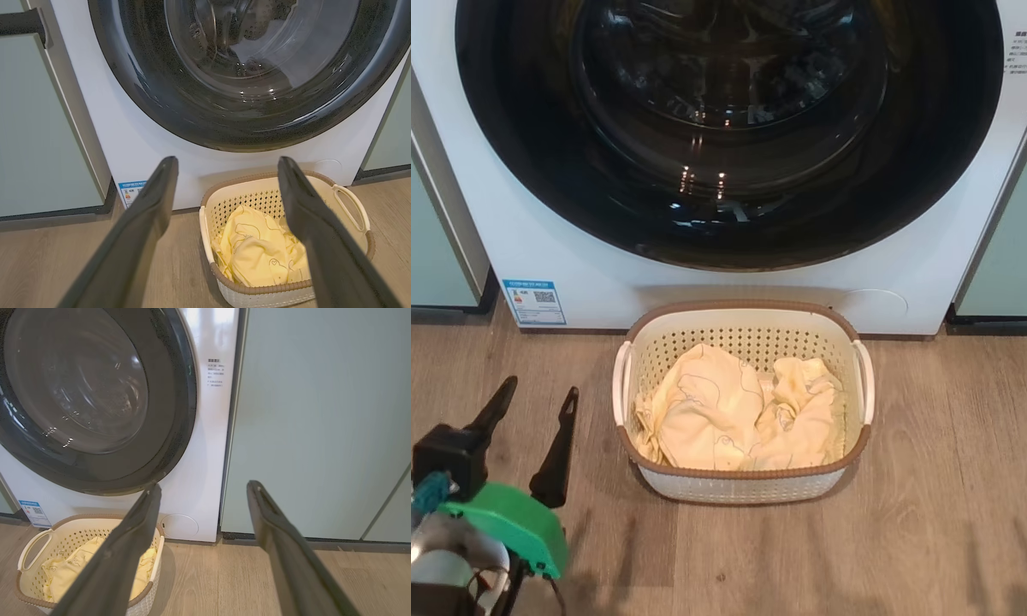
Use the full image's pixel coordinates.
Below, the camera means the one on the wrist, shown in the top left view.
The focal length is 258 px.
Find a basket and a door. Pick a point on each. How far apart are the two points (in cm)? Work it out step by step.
Basket: pixel (262, 299), depth ≈ 41.6 cm
Door: pixel (147, 76), depth ≈ 39.1 cm
Offset in the image plane ≈ 40.0 cm
Depth offset = 41.6 − 39.1 = 2.5 cm
Straight-line distance = √(offset in the image plane² + depth offset²) = √(40.0² + 2.5²) = 40.1 cm
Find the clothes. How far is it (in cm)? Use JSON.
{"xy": [257, 251], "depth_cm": 46.6}
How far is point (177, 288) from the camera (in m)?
0.523
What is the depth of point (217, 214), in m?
0.563
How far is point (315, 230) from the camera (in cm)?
6.7
